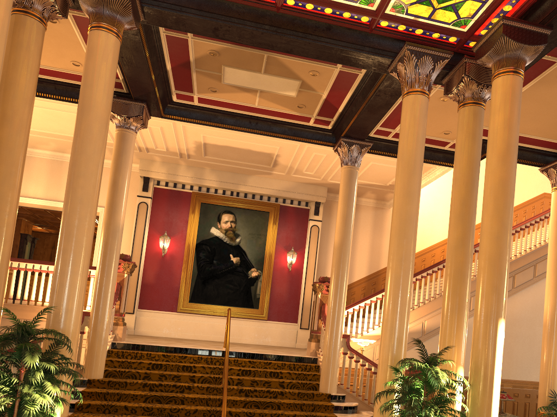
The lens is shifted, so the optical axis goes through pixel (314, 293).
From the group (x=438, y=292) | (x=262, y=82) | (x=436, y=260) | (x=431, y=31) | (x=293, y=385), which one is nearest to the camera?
(x=431, y=31)

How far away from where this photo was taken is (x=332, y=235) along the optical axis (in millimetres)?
14544

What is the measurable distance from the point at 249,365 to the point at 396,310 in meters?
4.40

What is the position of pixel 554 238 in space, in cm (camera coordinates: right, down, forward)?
(473, -108, 942)

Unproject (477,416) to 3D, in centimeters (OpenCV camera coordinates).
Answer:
(183, 139, 531)

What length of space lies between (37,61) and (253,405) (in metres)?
5.91

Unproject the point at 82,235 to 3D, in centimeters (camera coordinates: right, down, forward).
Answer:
(-262, -64, 530)

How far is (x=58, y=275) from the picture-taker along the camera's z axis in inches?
205

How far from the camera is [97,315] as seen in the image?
27.0ft

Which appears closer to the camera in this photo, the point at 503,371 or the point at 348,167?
the point at 348,167

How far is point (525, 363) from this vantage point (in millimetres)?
11472

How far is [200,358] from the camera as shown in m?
9.33

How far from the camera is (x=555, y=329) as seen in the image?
921 centimetres

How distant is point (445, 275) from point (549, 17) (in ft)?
10.5

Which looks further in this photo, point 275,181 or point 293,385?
point 275,181

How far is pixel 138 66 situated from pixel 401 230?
4.84 metres

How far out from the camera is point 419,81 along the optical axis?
6.22 meters

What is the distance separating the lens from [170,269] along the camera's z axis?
13.3m

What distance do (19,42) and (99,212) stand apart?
8393mm

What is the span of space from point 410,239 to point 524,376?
7148 mm

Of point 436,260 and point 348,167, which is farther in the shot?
point 436,260

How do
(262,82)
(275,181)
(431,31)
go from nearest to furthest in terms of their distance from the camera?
(431,31), (262,82), (275,181)

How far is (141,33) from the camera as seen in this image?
6.46 metres
